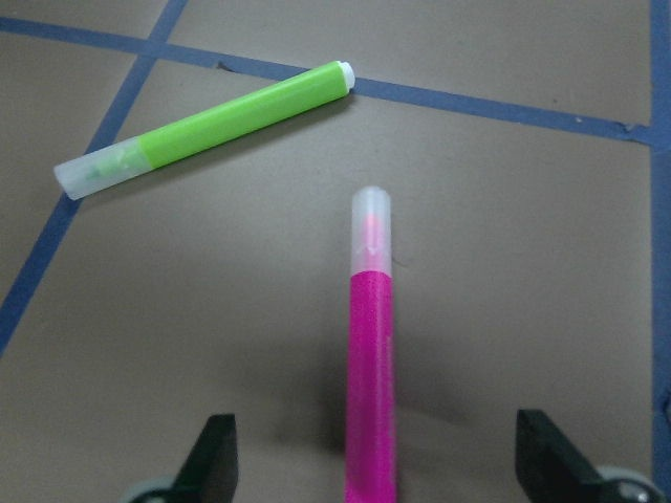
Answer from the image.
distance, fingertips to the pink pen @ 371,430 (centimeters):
0.2
